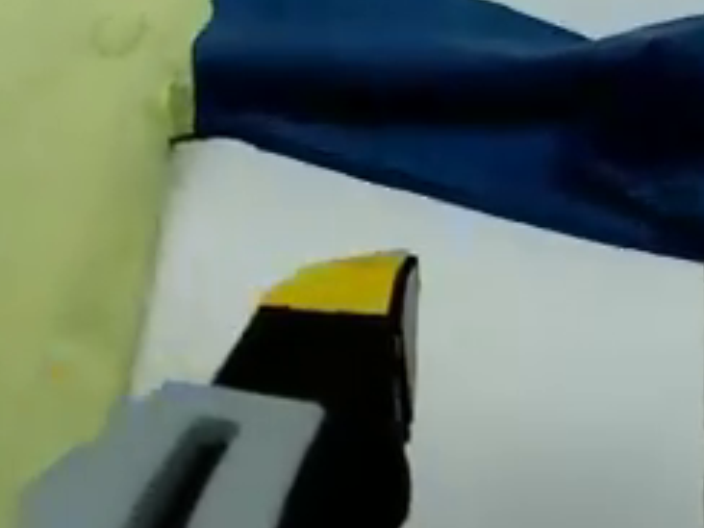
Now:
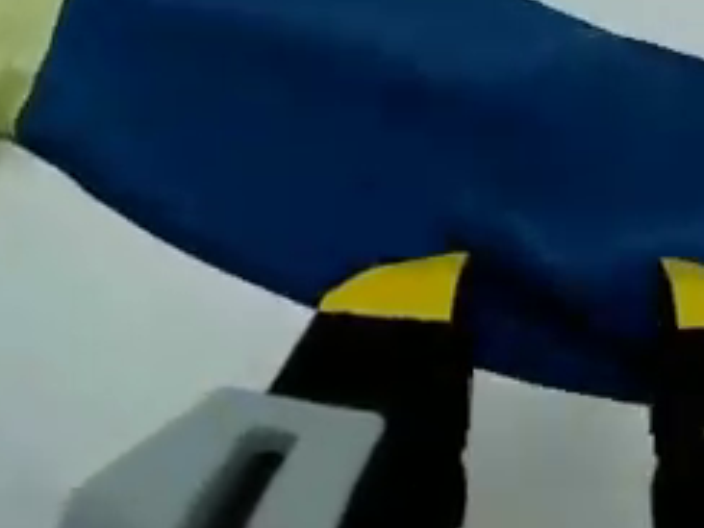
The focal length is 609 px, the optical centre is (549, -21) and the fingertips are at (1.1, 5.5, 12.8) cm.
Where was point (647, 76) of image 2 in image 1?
[683, 46]
